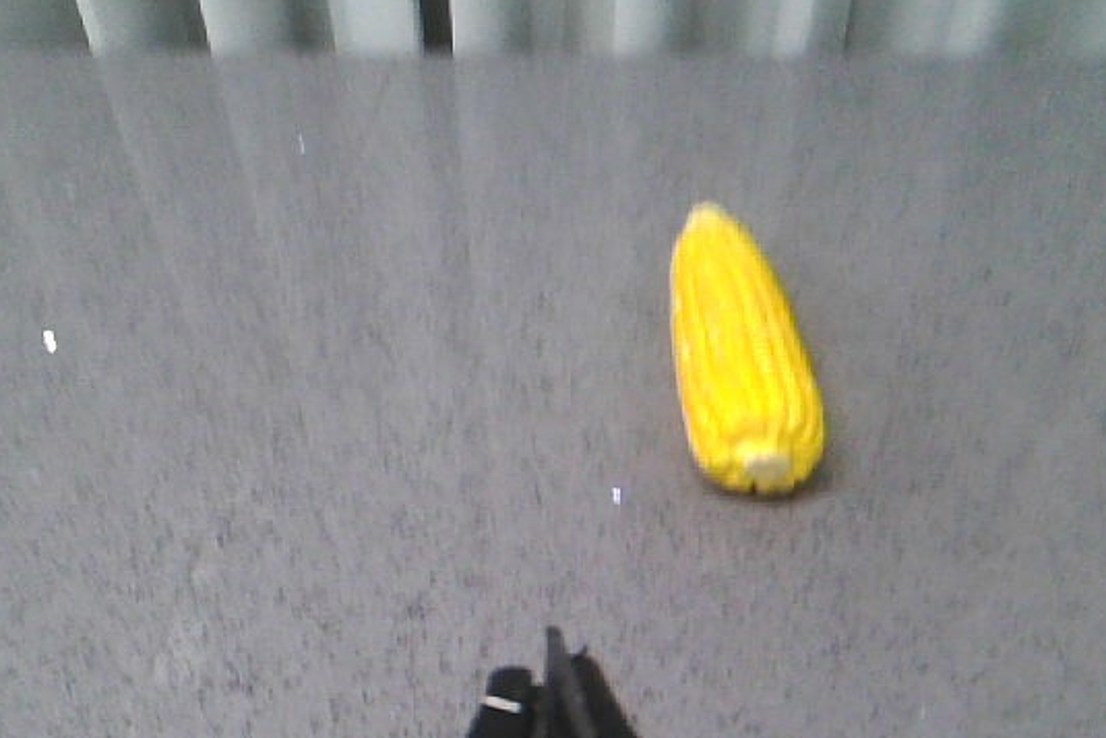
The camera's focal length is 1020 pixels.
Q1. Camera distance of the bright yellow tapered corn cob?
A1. Estimated at 38.8 centimeters.

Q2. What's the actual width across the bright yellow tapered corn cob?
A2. Close to 5.1 centimeters.

